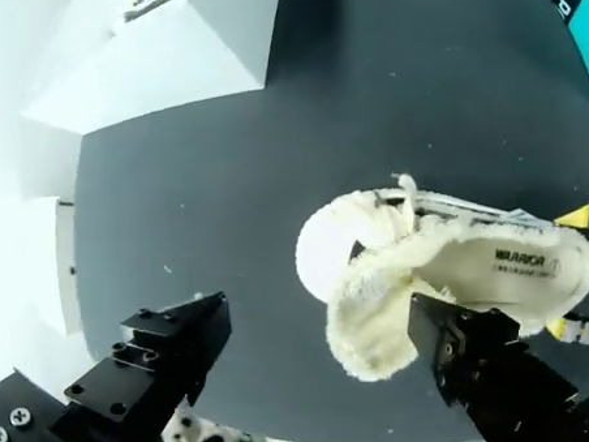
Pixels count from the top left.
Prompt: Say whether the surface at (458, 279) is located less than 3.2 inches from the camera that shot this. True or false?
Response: False.

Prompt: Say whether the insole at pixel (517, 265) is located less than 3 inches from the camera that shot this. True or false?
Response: False.

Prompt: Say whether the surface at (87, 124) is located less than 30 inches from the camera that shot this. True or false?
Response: True.

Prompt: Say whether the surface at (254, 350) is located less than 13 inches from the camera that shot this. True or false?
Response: True.

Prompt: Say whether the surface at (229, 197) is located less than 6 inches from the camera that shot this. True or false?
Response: False.

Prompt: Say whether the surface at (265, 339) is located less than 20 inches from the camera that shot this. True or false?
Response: True.

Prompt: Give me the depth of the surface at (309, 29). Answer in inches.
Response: 10

